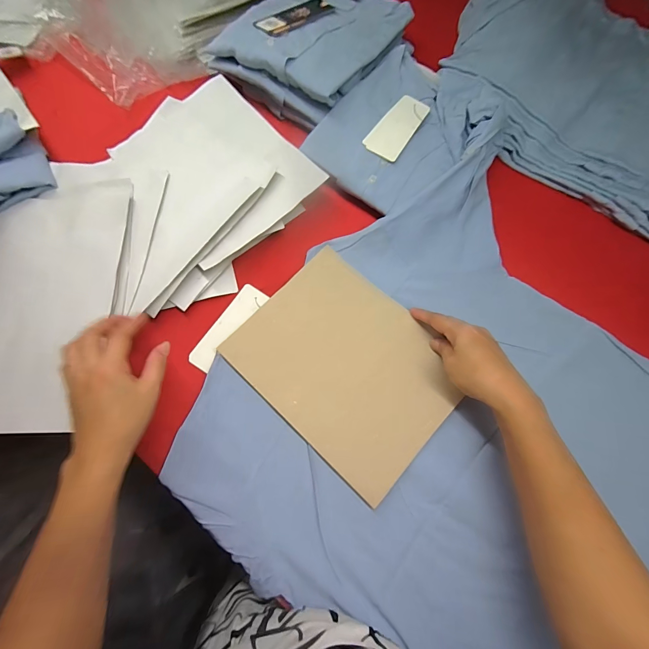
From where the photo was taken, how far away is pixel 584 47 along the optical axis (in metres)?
0.560

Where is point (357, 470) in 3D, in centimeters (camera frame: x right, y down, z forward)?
(3.6, 16.2, 36.4)

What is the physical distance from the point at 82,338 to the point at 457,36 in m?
0.749

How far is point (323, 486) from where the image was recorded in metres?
0.362

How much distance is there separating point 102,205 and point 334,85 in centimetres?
35.4

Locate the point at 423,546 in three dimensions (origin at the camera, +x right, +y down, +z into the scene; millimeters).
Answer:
(105, 236, 349)

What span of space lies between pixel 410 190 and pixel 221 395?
357mm

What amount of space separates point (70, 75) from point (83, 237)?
318 mm

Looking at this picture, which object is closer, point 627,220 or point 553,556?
point 553,556

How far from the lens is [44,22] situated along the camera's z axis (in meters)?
0.548

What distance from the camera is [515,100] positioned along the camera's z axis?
19.84 inches

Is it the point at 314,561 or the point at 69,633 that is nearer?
the point at 69,633

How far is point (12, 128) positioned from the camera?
0.441 meters

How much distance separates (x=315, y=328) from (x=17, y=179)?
448mm

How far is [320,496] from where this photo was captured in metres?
0.359

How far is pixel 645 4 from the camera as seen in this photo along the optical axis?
0.621 meters

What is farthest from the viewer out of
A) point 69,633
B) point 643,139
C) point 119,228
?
point 643,139

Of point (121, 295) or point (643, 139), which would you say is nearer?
point (121, 295)

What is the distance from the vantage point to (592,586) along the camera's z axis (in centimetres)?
24.7

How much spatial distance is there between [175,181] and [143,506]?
938 millimetres

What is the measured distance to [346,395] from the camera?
0.380 m

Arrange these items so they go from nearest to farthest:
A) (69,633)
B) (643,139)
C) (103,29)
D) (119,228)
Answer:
(69,633)
(119,228)
(643,139)
(103,29)

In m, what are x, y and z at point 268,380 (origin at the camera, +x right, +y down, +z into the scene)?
(-0.067, 0.067, 0.392)
